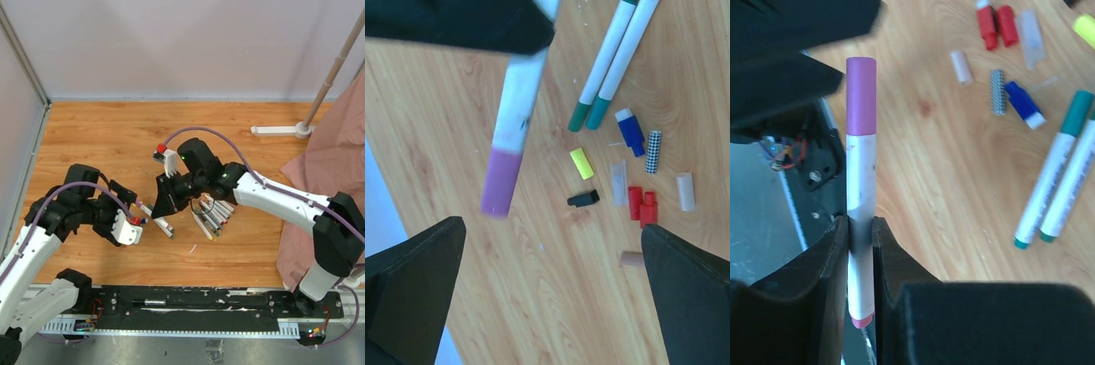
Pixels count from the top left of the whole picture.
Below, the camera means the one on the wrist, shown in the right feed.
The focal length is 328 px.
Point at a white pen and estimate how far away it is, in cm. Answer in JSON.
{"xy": [860, 183], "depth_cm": 13.7}
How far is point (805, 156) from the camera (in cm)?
42.6
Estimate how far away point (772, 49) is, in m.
0.10
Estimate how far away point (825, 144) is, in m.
0.40
